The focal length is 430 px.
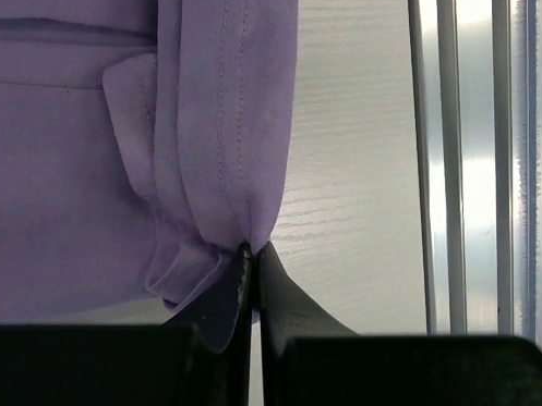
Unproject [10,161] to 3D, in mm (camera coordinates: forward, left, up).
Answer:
(148, 93, 15)

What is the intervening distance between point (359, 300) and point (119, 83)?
14.2cm

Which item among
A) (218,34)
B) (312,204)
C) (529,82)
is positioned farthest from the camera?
(529,82)

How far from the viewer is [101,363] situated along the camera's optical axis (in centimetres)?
3.2

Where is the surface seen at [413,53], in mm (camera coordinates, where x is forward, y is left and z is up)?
(191, -64, 67)

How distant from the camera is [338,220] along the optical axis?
19.4 centimetres

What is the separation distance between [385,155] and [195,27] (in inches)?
3.99

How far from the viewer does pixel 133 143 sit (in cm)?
15.1

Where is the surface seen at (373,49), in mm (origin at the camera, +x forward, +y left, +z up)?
(185, -44, 67)

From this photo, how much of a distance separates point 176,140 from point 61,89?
4.6 centimetres

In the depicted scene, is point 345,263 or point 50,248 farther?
point 345,263

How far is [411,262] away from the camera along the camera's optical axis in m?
0.21

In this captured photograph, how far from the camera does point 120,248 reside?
0.529 feet

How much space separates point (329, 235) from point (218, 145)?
75 mm

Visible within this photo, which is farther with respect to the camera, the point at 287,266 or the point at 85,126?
the point at 287,266

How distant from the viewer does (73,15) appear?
145 millimetres

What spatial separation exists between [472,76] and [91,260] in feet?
0.61

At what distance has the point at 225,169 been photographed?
0.14 m

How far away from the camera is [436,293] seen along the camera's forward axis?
21.7 centimetres

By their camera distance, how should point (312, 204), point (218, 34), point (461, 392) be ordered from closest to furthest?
point (461, 392)
point (218, 34)
point (312, 204)

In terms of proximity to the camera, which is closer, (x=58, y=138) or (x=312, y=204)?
(x=58, y=138)

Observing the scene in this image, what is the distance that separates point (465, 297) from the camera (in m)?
0.22

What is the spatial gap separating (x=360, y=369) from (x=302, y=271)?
0.529 ft
